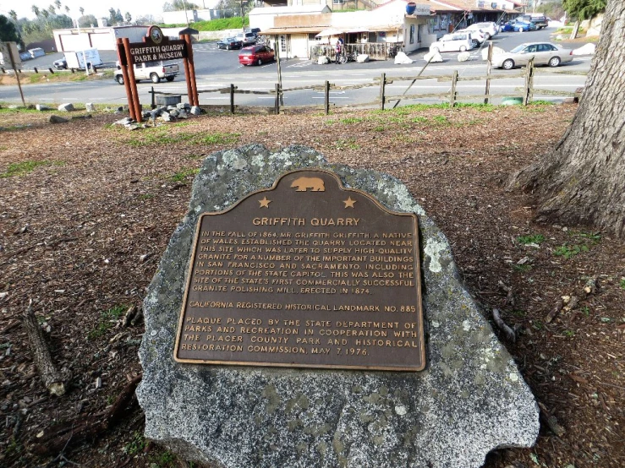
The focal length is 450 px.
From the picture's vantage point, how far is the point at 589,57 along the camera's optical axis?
27.2 m

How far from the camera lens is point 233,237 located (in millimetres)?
3109

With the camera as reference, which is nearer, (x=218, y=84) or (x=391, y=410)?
(x=391, y=410)

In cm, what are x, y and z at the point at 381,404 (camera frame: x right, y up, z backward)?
(39, -96, -251)

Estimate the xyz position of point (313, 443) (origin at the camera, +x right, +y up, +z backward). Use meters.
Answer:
(0.00, -1.15, -2.45)

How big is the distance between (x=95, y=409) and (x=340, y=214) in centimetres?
209

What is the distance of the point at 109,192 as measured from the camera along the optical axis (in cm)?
645

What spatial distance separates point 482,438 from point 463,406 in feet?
0.58

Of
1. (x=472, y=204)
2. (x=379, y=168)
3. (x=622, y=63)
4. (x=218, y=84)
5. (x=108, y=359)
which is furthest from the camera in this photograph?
(x=218, y=84)

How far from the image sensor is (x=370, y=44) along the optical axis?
35312 millimetres

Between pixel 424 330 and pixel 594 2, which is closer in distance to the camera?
pixel 424 330

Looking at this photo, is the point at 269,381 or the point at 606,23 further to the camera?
the point at 606,23

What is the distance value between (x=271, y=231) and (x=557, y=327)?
2.26 m

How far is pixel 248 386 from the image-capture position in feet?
8.64

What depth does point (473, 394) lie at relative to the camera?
2.50 meters

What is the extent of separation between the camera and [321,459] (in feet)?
7.88

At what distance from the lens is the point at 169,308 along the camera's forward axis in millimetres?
2939

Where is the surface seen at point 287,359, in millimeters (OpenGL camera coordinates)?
(-153, -758, -2689)

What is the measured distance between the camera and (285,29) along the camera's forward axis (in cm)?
3869

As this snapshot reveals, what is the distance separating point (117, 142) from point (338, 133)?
498 centimetres

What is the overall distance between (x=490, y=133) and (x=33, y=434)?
331 inches

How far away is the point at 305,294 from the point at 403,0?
3792 cm

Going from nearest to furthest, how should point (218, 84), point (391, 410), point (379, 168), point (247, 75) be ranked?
point (391, 410) → point (379, 168) → point (218, 84) → point (247, 75)
